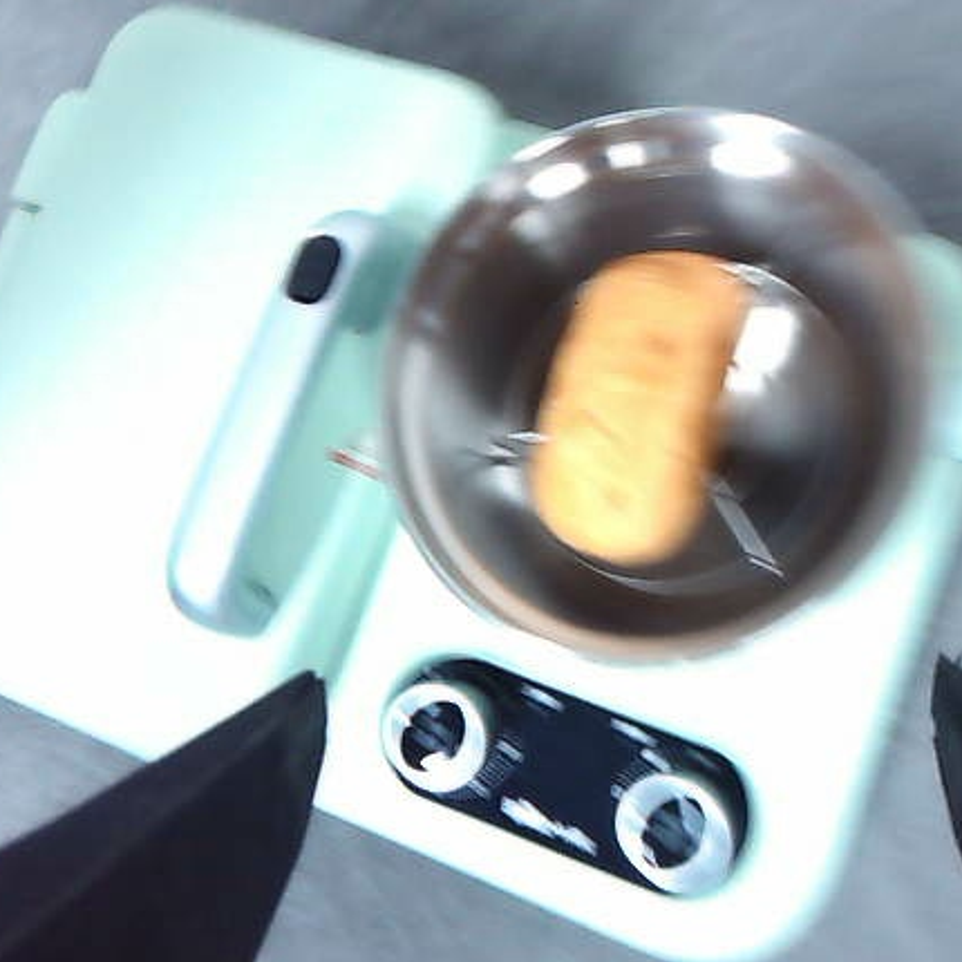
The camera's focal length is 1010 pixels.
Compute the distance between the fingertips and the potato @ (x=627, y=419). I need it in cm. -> 16.1
